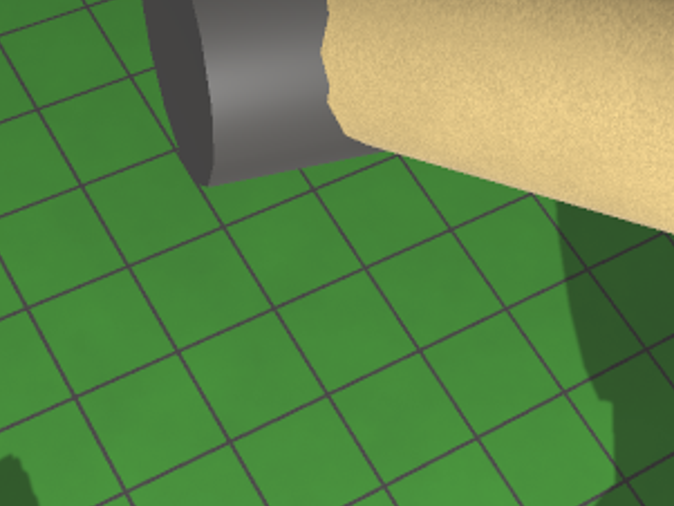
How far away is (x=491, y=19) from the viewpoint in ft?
0.898

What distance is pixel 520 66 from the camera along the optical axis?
26.8 centimetres

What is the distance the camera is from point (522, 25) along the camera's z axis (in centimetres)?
26.8

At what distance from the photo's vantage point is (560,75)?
0.262 m
